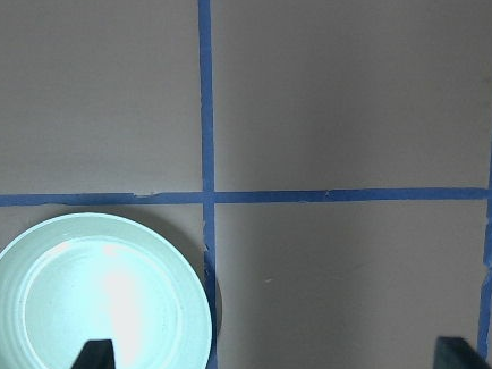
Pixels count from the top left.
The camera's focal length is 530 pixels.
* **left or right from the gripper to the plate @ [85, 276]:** left
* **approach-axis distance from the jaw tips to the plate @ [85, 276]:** 28.6 cm
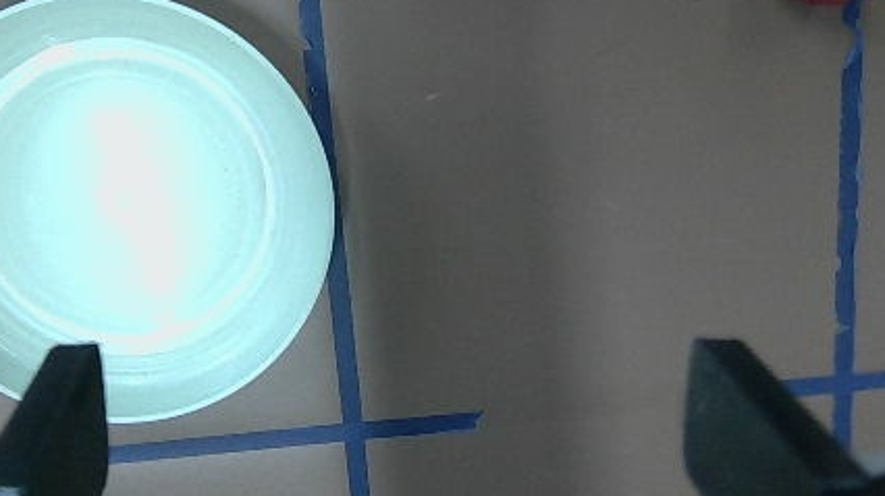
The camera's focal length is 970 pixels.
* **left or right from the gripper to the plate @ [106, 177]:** left
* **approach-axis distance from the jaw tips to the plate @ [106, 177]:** 27.7 cm
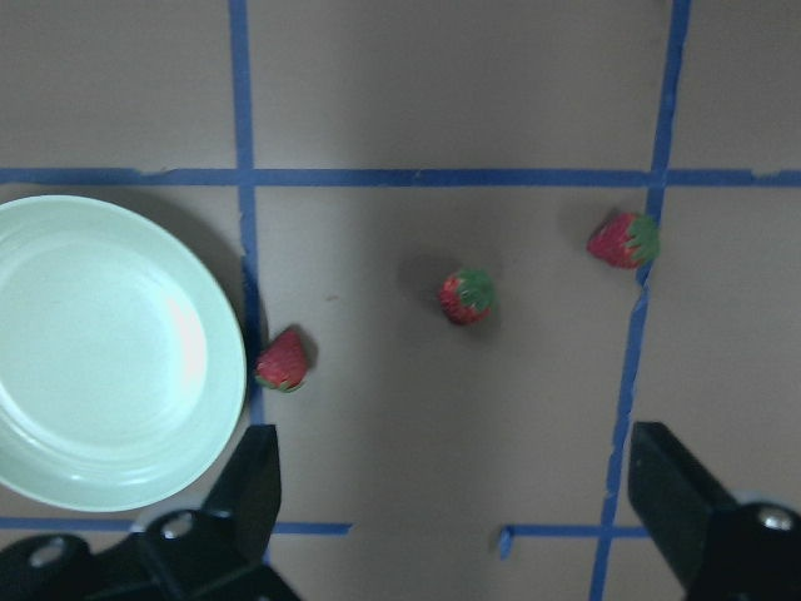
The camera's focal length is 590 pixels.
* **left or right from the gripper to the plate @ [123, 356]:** left
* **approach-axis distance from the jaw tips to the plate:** 19.5 cm
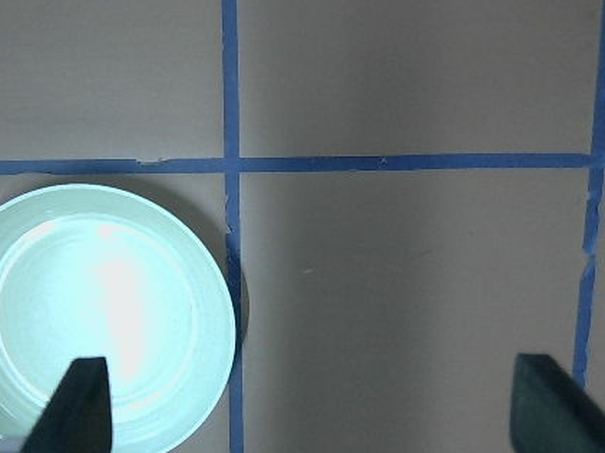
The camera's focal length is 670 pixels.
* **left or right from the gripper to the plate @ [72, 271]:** left
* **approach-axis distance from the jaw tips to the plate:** 28.4 cm
